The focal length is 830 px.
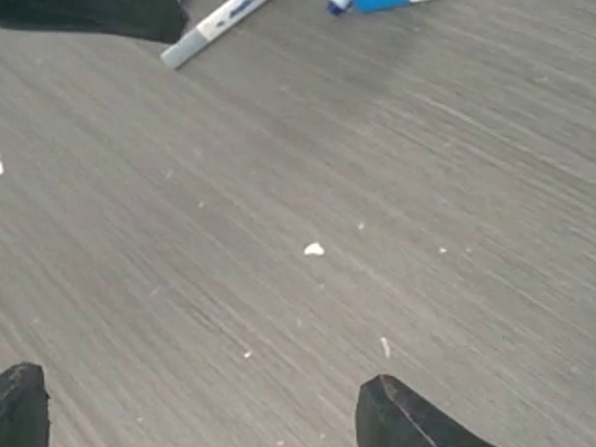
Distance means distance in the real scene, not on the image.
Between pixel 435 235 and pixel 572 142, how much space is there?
0.226 feet

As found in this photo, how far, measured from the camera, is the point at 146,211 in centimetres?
49.0

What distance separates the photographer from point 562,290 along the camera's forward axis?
350mm

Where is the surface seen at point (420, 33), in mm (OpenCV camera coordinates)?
(59, -93, 425)

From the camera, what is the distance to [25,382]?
131mm

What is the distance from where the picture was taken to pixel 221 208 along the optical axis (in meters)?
0.461

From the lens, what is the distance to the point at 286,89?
46.1cm

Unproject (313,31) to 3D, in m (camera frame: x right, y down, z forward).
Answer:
(0.007, -0.103, 0.463)

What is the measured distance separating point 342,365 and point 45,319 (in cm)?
21.6

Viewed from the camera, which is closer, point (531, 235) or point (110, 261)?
point (531, 235)

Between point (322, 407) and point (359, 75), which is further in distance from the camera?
point (359, 75)

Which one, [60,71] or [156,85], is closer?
[156,85]

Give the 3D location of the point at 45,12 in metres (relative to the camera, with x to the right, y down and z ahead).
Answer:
(-0.094, -0.077, 0.305)

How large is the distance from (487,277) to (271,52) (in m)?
0.186

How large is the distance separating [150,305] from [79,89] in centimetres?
17.7

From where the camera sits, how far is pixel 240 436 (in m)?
0.409

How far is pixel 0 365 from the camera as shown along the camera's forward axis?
521 millimetres

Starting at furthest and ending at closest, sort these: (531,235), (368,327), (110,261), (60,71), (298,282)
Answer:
(60,71)
(110,261)
(298,282)
(368,327)
(531,235)

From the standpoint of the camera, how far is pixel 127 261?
48.7cm

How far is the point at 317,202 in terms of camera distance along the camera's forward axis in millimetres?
429

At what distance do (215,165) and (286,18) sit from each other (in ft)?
0.299

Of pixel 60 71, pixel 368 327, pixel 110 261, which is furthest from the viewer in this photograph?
pixel 60 71

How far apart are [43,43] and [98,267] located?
0.642 feet
